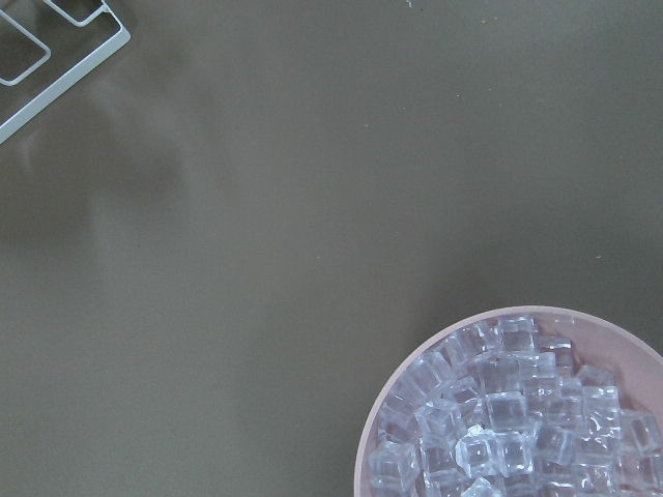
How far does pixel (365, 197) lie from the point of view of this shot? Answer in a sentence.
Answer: Along the camera's viewing axis, pixel (365, 197) is 0.372 m out.
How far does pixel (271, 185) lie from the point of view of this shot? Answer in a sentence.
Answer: Along the camera's viewing axis, pixel (271, 185) is 0.375 m out.
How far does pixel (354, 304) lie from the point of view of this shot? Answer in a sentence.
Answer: Along the camera's viewing axis, pixel (354, 304) is 0.366 m out.
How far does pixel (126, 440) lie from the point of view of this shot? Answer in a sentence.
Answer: Along the camera's viewing axis, pixel (126, 440) is 0.361 m out.
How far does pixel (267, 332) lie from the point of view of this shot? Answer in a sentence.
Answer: Along the camera's viewing axis, pixel (267, 332) is 0.366 m out.
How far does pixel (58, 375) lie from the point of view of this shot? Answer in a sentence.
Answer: Along the camera's viewing axis, pixel (58, 375) is 0.367 m out.
